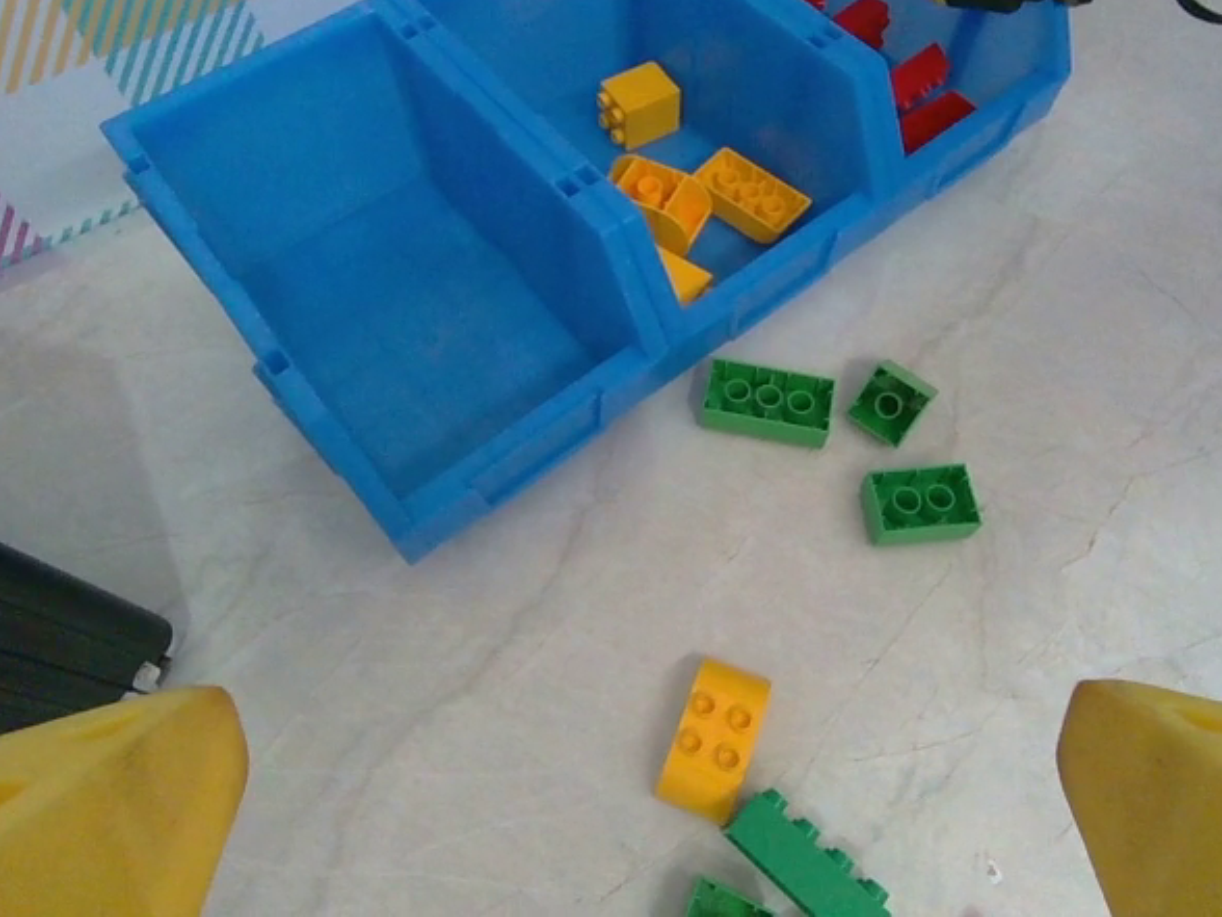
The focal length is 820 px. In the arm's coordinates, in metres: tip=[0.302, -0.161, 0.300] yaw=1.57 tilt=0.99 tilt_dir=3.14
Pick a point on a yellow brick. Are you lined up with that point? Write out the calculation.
Yellow brick: pixel (715, 737)
Going straight down, the gripper lands at: (648, 854)
Error right in the image ≈ 0.029 m
Error up in the image ≈ 0.042 m
Image right, in the arm's axes = (cos(yaw), sin(yaw)) = (cos(1.57), sin(1.57)) = (0.001, 1.000)
Image up, in the arm's axes = (-sin(yaw), cos(yaw)) = (-1.000, 0.001)
Move = error right × image right + error up × image up = 0.029 × (0.001, 1.000) + 0.042 × (-1.000, 0.001) = (-0.042, 0.029) m
New position = tip + move = (0.302, -0.161) + (-0.042, 0.029) = (0.260, -0.132) m
Distance to move = √((-0.042)² + 0.029²) = 0.051 m
Lined up (within 0.02 m)? 0.051 ≥ 0.02, so no
